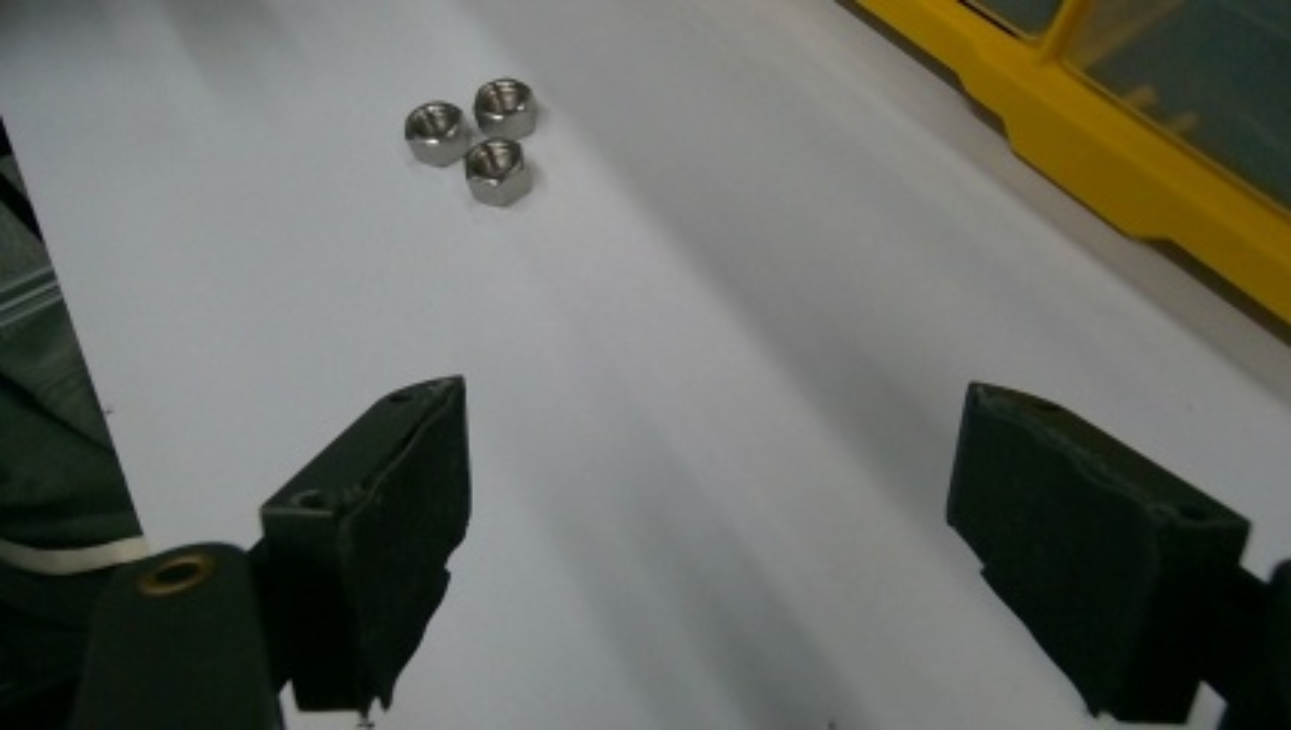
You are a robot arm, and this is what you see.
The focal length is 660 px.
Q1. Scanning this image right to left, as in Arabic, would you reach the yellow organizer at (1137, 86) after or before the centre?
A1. before

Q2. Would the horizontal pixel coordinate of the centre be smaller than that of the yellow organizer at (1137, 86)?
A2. yes

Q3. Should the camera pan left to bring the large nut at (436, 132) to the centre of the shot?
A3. yes

